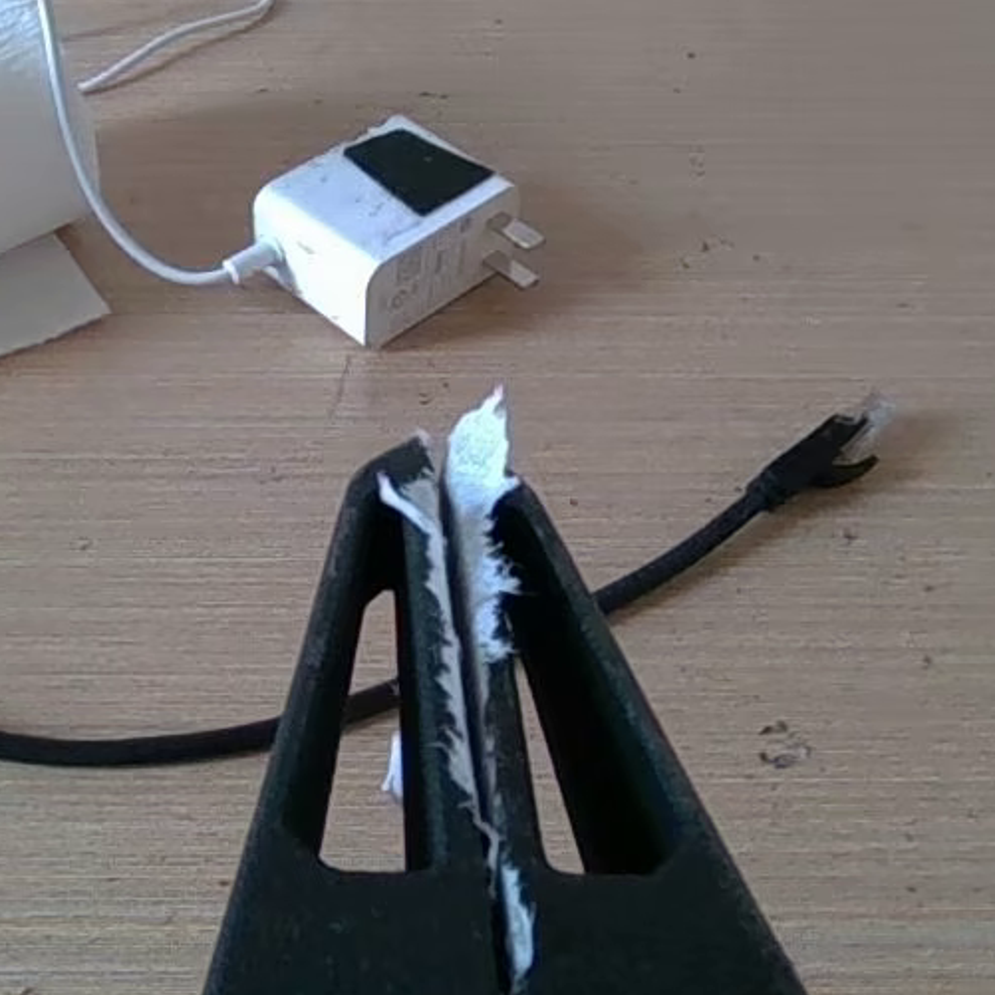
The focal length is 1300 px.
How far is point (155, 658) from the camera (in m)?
0.29
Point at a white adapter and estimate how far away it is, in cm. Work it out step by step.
Pixel: (390, 225)
Opposite edges: (290, 290), (503, 179)
Span in pixels = √((503 - 290)² + (290 - 179)²) = 240 px
Physical span ≈ 6.4 cm
Distance = focal length × physical span / span in pixels = 1300 × 6.4 / 240 = 34.7 cm
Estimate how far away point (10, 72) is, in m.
0.30
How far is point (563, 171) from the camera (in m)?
0.40
